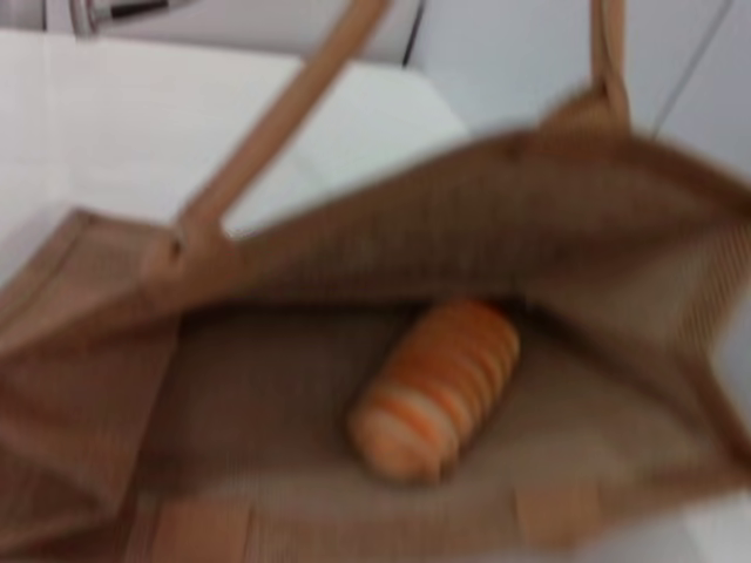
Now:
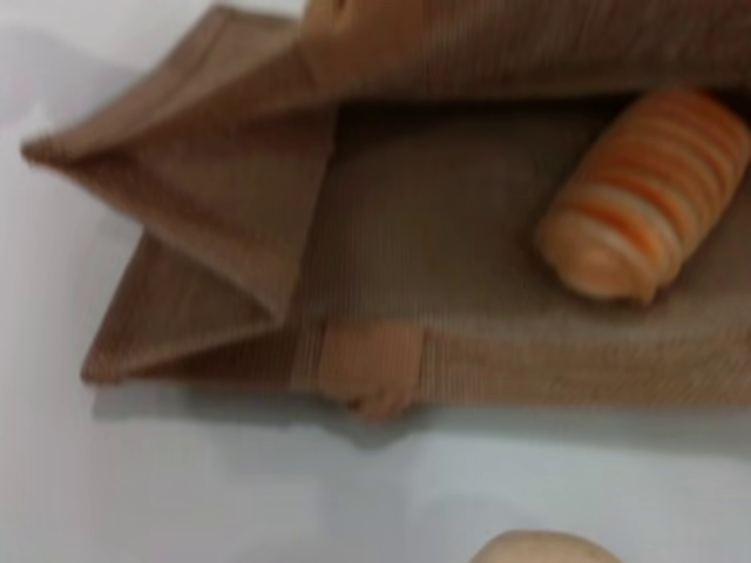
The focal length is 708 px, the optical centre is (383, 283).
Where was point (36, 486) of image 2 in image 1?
out of view
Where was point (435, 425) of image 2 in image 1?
out of view
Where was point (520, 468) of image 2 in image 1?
out of view
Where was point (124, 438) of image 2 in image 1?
out of view
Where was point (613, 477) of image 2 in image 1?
out of view
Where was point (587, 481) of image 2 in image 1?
out of view
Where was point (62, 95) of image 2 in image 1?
out of view
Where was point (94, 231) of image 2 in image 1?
out of view
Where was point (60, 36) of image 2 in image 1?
out of view
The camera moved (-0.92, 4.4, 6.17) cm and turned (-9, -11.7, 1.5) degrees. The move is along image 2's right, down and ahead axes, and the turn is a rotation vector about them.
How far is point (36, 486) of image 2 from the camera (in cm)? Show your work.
Match in image 1: out of view, so can't triangulate
Estimated depth ≈ 23.7 cm
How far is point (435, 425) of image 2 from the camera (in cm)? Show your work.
Match in image 1: out of view, so can't triangulate
Estimated depth ≈ 26.4 cm
